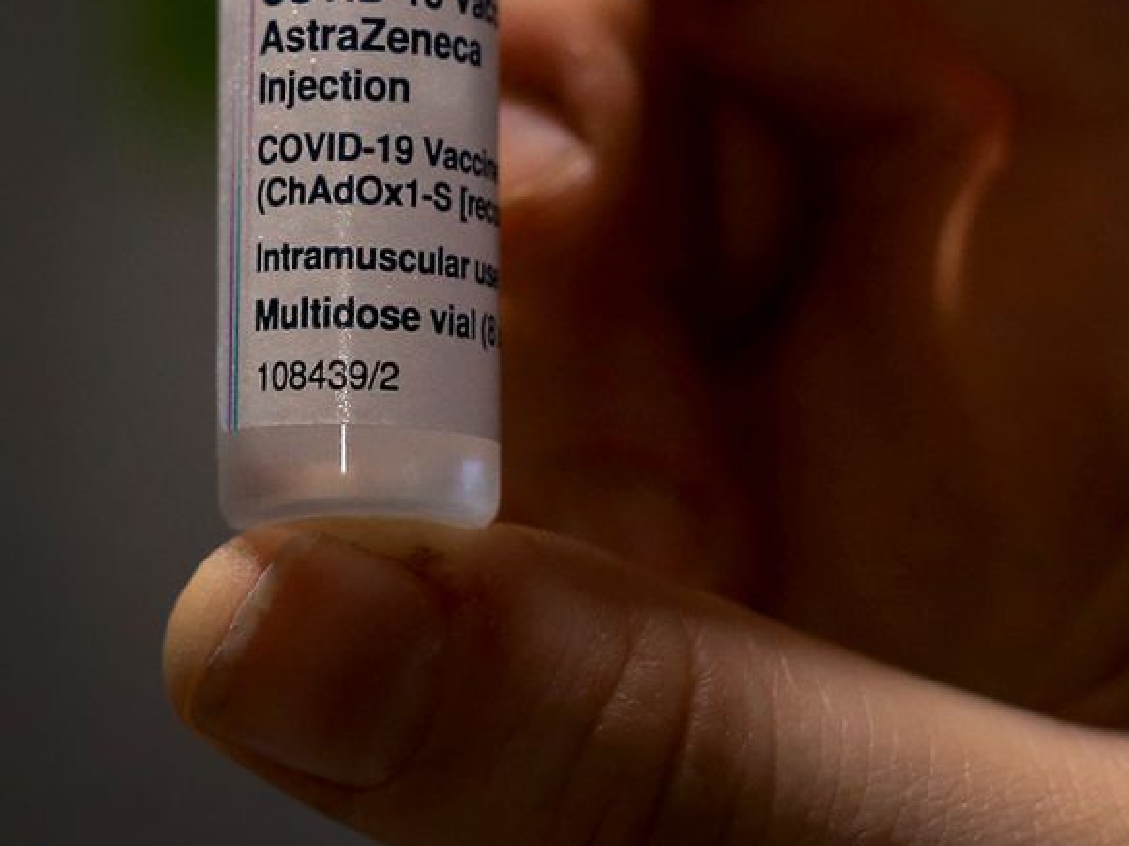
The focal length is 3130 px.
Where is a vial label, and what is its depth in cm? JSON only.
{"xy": [357, 182], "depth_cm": 17.6}
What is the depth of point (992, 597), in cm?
24.0
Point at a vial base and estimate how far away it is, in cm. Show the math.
Pixel: (355, 475)
Opposite edges: (217, 473), (498, 477)
Size in pixels = √((498 - 217)² + (477 - 473)²) = 281 px
Real size ≈ 1.6 cm
Distance = focal length · real size / size in pixels = 3130 · 1.6 / 281 = 17.8 cm
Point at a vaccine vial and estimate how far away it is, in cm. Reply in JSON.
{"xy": [359, 88], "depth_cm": 17.6}
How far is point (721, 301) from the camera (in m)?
0.255
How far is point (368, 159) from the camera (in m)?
0.176
